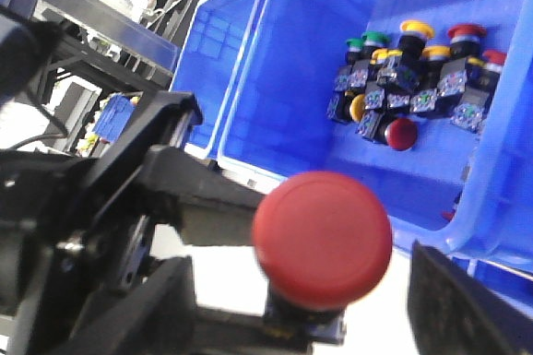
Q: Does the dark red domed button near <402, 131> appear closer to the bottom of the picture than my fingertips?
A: no
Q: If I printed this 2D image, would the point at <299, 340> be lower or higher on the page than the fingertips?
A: lower
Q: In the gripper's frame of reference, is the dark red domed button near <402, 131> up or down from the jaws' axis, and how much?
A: down 8.0cm
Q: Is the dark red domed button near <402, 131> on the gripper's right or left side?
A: right
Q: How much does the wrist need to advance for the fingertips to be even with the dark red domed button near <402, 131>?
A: 40.0cm
